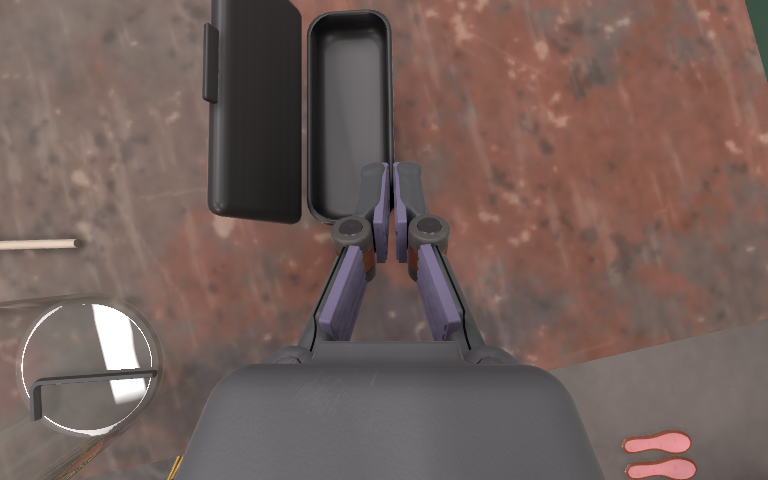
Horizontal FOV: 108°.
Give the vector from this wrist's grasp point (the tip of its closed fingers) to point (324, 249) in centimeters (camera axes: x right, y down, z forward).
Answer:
(-4.6, 2.6, 6.8)

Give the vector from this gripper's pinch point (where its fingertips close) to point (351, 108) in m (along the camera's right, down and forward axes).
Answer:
(-0.022, -0.056, 0.028)

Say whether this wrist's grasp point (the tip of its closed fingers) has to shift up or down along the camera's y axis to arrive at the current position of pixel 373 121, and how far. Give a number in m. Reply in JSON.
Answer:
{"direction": "up", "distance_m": 0.048}

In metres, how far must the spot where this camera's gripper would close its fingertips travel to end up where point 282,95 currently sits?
0.072

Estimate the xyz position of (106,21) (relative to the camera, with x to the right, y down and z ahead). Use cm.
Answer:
(-19.7, -15.5, 20.1)

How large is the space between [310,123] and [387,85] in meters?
0.045

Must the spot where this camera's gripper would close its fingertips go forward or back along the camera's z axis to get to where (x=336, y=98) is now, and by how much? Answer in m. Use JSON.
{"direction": "forward", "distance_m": 0.029}

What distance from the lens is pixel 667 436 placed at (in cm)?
95.2

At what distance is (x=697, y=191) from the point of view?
0.686 ft

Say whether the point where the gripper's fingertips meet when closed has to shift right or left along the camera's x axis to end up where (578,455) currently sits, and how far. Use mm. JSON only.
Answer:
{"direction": "right", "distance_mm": 26}

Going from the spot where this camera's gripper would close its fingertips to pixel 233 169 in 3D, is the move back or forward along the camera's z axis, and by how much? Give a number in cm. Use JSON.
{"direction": "back", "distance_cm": 2.3}

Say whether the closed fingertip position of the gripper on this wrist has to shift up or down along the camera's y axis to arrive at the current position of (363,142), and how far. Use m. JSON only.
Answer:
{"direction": "up", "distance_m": 0.036}

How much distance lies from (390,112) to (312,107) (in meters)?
0.042

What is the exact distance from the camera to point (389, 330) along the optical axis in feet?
0.667

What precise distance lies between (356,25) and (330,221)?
113 millimetres

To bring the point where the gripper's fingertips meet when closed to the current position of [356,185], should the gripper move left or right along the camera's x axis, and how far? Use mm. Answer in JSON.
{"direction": "left", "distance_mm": 19}

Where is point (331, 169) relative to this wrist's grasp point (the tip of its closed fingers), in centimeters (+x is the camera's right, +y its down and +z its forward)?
(-3.3, -2.1, 2.6)

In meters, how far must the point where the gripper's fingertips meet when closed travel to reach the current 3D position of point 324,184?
0.047

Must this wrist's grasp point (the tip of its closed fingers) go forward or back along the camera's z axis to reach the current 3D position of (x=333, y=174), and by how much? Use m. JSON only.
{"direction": "forward", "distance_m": 0.026}

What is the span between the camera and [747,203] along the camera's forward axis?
210mm
